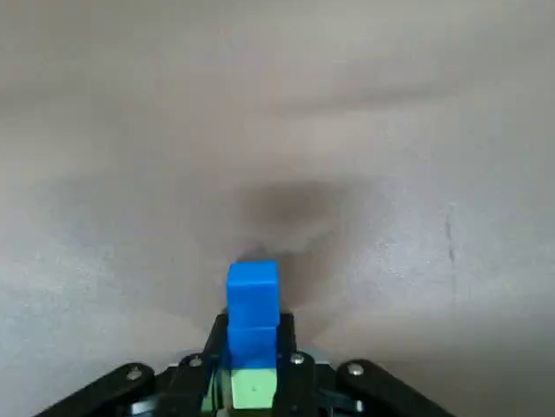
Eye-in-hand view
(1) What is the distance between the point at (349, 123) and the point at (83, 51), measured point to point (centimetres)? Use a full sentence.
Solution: The direct distance between the point at (349, 123) and the point at (83, 51) works out to 10.8 cm.
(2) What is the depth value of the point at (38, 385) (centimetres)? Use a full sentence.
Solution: The camera sees the point at (38, 385) at a depth of 16.5 cm.
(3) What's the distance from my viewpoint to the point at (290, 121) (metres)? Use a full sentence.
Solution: From the viewpoint of this photo, the point at (290, 121) is 0.137 m away.
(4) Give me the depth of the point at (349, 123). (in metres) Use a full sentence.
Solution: Measured from the camera, the point at (349, 123) is 0.136 m away.
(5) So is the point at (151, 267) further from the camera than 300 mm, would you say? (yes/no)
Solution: No
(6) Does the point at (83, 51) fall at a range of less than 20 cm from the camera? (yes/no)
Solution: Yes
